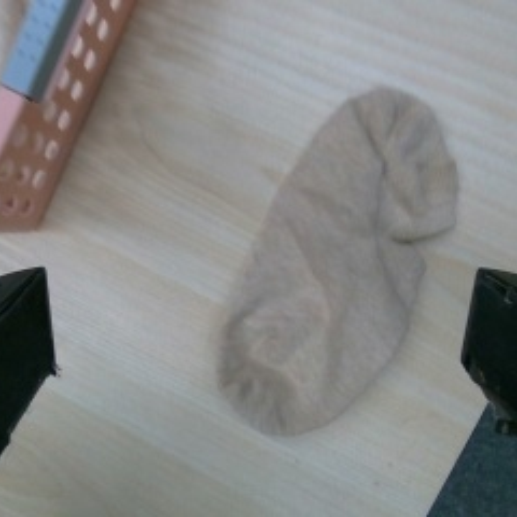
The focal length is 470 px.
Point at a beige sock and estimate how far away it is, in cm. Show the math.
Pixel: (313, 328)
Opposite edges: (264, 432), (414, 100)
Span in pixels = √((414 - 264)² + (432 - 100)²) = 364 px
Physical span ≈ 17.6 cm
Depth = focal length × physical span / span in pixels = 470 × 17.6 / 364 = 22.7 cm
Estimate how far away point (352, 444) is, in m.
0.229
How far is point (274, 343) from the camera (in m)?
0.231
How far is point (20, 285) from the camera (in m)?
0.084
